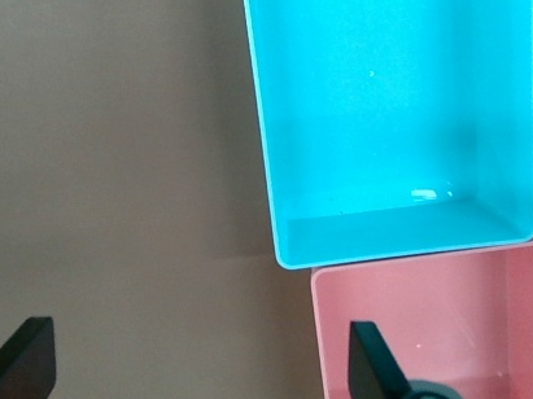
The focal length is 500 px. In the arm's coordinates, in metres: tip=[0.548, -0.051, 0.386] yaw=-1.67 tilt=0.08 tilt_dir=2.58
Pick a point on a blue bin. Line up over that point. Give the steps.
Blue bin: at (392, 64)
Spot straight below the gripper: (238, 137)
Error right in the image: about 0.163 m
Error up in the image: about 0.077 m
Image right, in the arm's axes = (cos(yaw), sin(yaw)) = (cos(-1.67), sin(-1.67)) = (-0.099, -0.995)
Image up, in the arm's axes = (-sin(yaw), cos(yaw)) = (0.995, -0.099)
Move = error right * image right + error up * image up = 0.163 * (-0.099, -0.995) + 0.077 * (0.995, -0.099) = (0.060, -0.170) m
Goal = tip + move = (0.548, -0.051) + (0.060, -0.170) = (0.608, -0.221) m
Length of the move = sqrt(0.060^2 + (-0.170)^2) = 0.180 m
Lined up already (within 0.02 m)? 0.180 >= 0.02, so no
